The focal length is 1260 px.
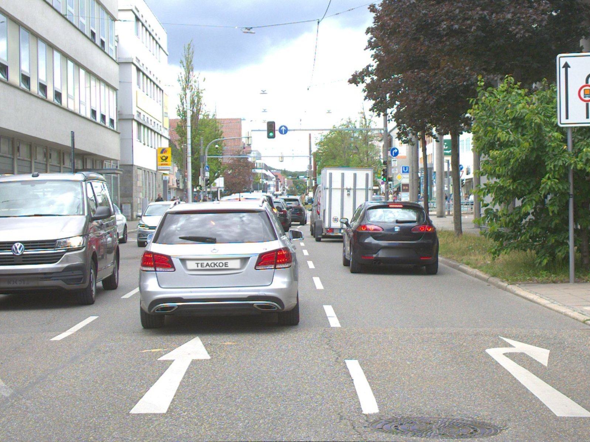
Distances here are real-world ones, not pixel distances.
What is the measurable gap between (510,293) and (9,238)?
7.91 meters

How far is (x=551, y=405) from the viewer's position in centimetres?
931

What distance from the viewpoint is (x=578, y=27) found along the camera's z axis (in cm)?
2719

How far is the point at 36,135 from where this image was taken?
1874 inches

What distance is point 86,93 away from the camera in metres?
58.0

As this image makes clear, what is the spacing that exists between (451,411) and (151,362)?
12.2 feet

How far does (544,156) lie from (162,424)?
13234 mm

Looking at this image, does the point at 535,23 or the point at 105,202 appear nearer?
the point at 105,202

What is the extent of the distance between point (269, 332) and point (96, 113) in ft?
159

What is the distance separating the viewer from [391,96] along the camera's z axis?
150 feet

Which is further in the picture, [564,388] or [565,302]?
[565,302]

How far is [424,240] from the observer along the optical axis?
24214mm

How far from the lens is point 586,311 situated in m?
16.5

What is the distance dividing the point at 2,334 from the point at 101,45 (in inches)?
1921

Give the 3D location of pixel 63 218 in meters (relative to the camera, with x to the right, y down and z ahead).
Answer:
(-3.40, -0.04, 18.54)

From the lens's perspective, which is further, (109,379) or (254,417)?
(109,379)

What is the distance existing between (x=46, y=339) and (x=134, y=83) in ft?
219

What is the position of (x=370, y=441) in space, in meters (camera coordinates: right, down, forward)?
(0.47, 1.37, 7.89)

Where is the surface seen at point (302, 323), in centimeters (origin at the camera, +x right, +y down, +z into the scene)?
(8, 117, 1437)

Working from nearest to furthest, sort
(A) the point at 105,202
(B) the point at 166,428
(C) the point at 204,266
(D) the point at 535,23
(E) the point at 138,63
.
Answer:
(B) the point at 166,428 < (C) the point at 204,266 < (A) the point at 105,202 < (D) the point at 535,23 < (E) the point at 138,63

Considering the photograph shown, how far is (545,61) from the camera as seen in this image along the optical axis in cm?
2766

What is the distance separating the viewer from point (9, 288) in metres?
18.2

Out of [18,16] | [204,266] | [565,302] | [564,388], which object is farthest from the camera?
[18,16]
